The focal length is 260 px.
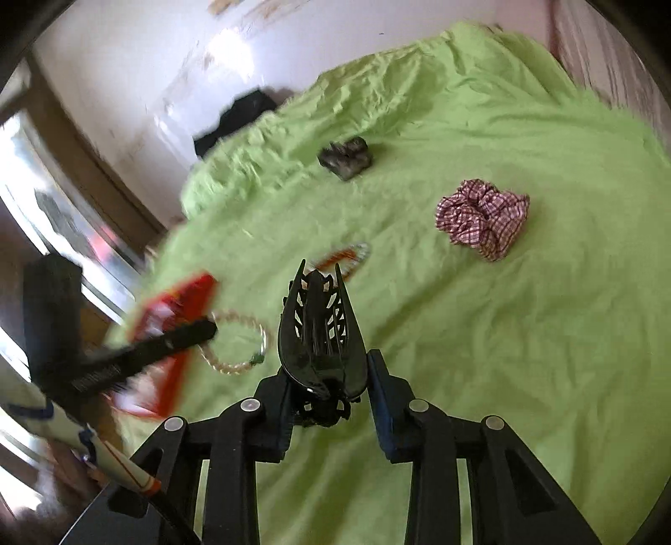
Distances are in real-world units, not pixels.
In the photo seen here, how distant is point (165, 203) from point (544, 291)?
157.3 cm

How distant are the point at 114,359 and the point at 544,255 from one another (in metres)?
0.30

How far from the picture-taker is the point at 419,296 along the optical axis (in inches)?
8.07

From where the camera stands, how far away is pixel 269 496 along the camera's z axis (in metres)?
0.14

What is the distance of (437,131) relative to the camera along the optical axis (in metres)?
0.37

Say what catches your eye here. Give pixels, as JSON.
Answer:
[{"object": "bracelet", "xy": [238, 348]}]

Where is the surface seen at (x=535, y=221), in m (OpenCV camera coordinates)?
(0.187, -0.062, 0.176)

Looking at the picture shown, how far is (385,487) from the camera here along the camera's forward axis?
4.68 inches

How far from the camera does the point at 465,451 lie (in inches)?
2.46

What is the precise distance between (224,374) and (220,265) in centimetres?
27.1

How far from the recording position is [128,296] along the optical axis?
1008 millimetres

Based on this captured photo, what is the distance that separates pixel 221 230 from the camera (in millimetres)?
597

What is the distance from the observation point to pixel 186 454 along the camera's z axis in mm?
58

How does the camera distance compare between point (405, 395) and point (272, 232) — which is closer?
point (405, 395)

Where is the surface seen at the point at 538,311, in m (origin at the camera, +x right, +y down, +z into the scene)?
(0.145, 0.016, 0.138)

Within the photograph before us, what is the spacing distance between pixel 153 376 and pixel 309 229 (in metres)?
0.30

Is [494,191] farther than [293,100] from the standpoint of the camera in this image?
No
